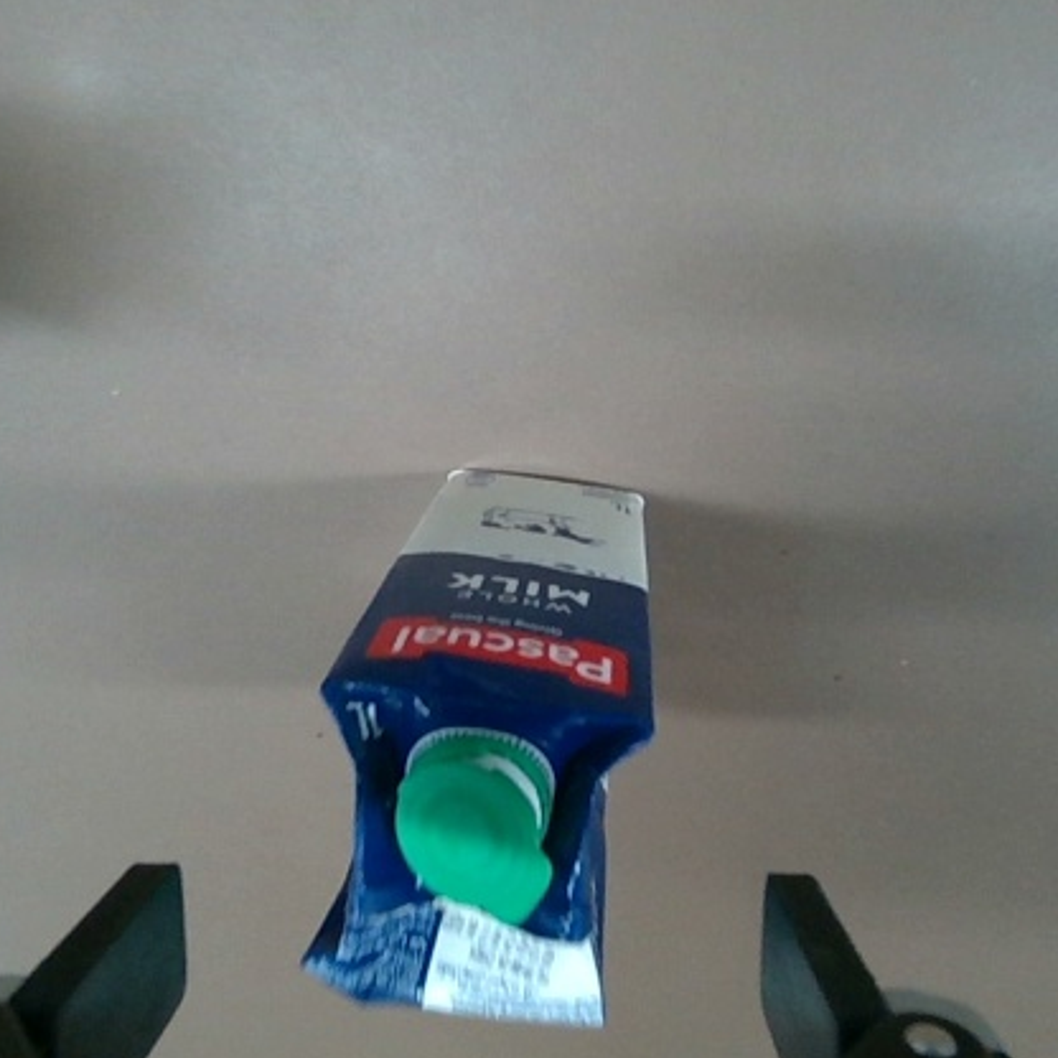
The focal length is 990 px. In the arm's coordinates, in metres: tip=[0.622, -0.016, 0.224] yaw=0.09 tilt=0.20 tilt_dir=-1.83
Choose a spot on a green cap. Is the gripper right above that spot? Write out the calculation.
Green cap: pixel (474, 792)
Spot straight below the gripper: (488, 862)
Error right in the picture ≈ -0.002 m
Error up in the picture ≈ 0.013 m
Picture right, in the arm's axes = (cos(yaw), sin(yaw)) = (cos(0.09), sin(0.09)) = (0.996, 0.090)
Picture up, in the arm's axes = (-sin(yaw), cos(yaw)) = (-0.090, 0.996)
Move = error right · picture right + error up · picture up = -0.002 · (0.996, 0.090) + 0.013 · (-0.090, 0.996) = (-0.003, 0.013) m
Goal = tip + move = (0.622, -0.016) + (-0.003, 0.013) = (0.619, -0.003) m
Length of the move = √((-0.003)² + 0.013²) = 0.013 m
Lined up (within 0.02 m)? 0.013 < 0.02, so yes
